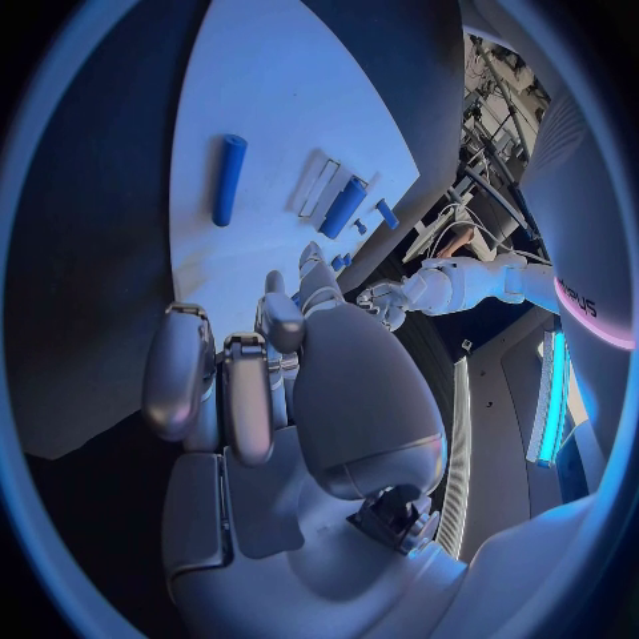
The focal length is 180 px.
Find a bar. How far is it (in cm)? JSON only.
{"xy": [344, 205], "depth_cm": 16.9}
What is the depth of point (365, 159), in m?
0.166
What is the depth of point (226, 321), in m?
0.254
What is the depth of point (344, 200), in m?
0.165
